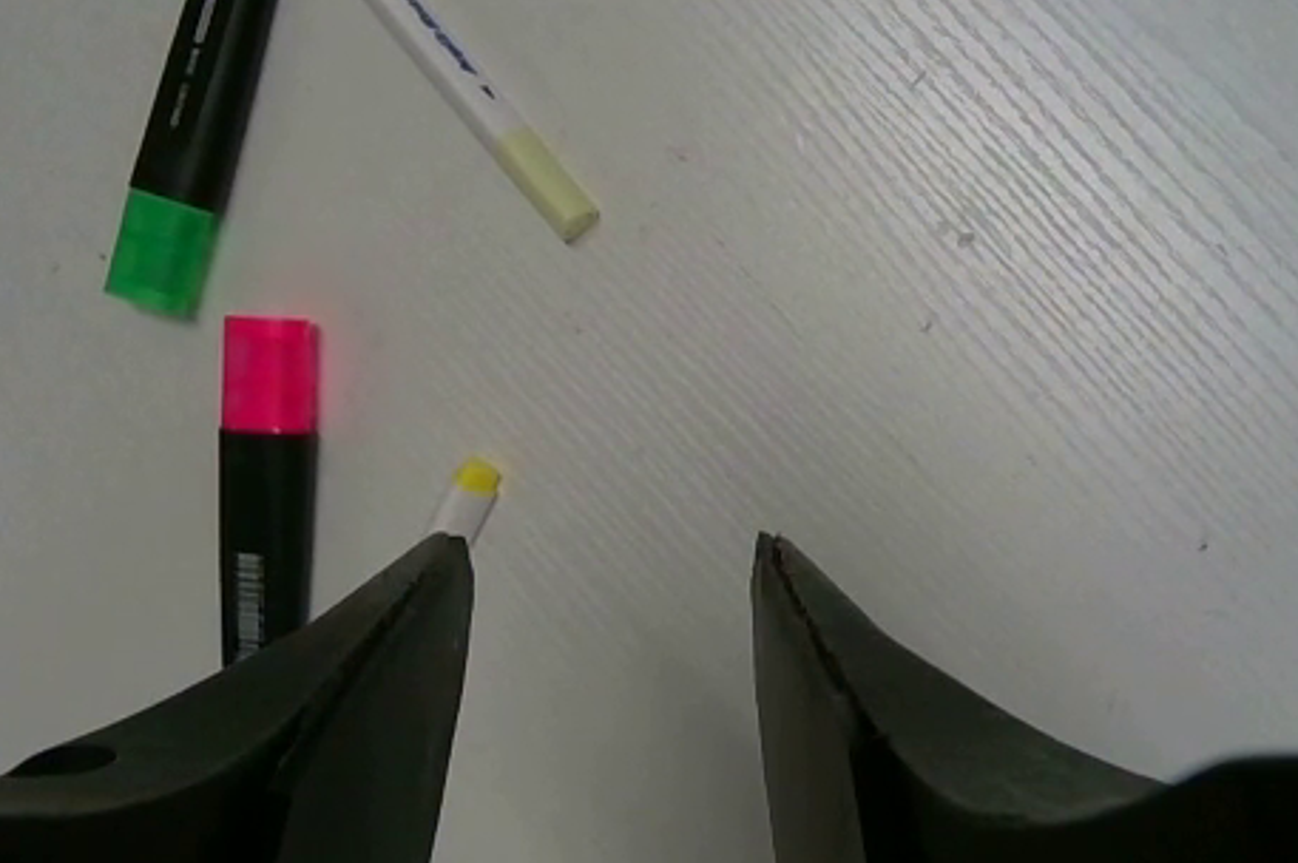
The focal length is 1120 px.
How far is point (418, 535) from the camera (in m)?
0.31
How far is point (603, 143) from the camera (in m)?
0.30
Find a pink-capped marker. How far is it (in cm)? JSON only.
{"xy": [268, 353], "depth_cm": 31.0}
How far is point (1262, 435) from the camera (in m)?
0.26
